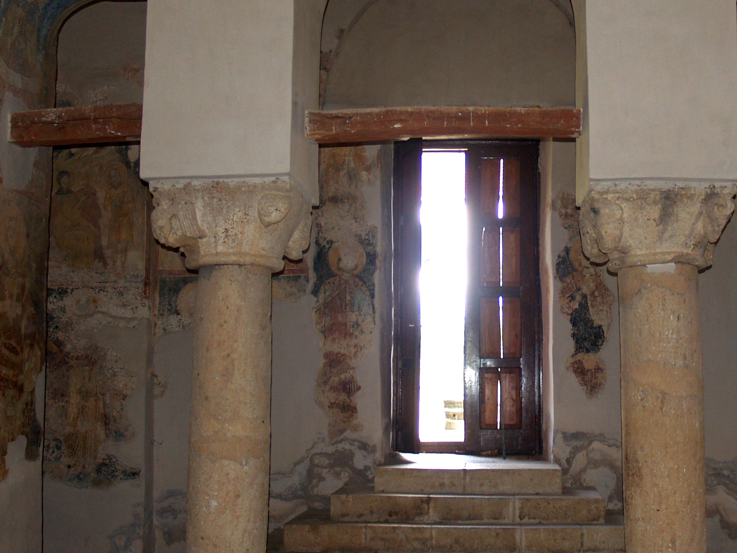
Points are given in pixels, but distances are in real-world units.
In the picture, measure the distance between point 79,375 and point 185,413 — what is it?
89 centimetres

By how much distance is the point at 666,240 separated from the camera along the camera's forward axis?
5.21m

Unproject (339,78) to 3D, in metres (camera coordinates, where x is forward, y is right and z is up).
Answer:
(8.49, -0.24, 1.72)

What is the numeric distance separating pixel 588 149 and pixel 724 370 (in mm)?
3073

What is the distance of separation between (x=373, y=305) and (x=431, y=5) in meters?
2.76

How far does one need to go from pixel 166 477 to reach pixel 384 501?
2.05 m

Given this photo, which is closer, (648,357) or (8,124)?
(648,357)

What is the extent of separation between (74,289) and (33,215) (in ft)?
5.37

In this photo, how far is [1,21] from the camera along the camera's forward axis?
618 centimetres

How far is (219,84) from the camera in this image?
18.4 feet

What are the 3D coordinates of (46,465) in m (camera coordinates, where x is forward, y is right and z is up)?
(8.01, -2.55, -1.51)

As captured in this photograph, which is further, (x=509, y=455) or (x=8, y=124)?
(x=509, y=455)

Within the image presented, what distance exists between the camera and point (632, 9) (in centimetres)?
538

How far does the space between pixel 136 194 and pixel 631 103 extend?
434 centimetres

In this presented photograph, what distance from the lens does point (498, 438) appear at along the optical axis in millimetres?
8277

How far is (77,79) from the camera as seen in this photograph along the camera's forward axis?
327 inches

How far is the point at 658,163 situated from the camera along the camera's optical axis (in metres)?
5.20

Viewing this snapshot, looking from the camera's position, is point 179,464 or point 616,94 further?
point 179,464

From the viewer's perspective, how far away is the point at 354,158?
8.16 m

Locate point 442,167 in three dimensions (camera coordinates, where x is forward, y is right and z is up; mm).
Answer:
(11307, 879, 1282)

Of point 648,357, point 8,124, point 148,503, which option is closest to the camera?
point 648,357

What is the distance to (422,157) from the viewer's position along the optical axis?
8.59 m

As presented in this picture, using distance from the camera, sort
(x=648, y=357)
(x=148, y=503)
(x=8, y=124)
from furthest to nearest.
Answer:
(x=148, y=503) → (x=8, y=124) → (x=648, y=357)
